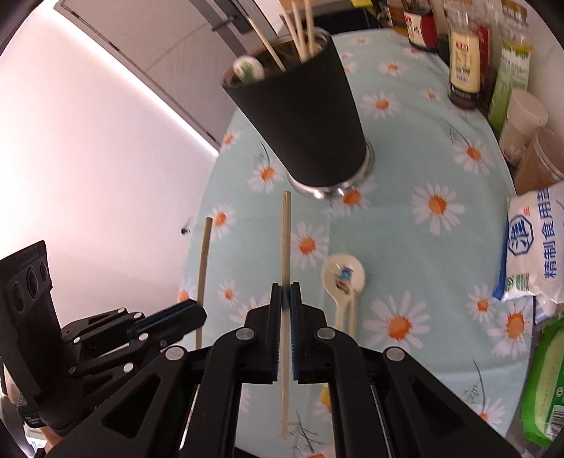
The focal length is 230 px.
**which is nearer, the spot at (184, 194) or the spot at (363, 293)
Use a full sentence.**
Comparing the spot at (184, 194) with the spot at (363, 293), the nearer to the camera is the spot at (363, 293).

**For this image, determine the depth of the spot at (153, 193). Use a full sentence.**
The camera sees the spot at (153, 193) at a depth of 135.3 cm.

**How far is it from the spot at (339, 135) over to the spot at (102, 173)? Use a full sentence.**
The spot at (102, 173) lies at a distance from the spot at (339, 135) of about 141.5 cm.

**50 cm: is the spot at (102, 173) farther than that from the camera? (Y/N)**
Y

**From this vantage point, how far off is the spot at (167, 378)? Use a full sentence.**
From where the picture was taken, the spot at (167, 378) is about 5.1 cm away.

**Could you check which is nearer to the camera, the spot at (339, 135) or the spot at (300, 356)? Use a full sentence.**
Depth-wise, of the spot at (339, 135) and the spot at (300, 356), the nearer is the spot at (300, 356).

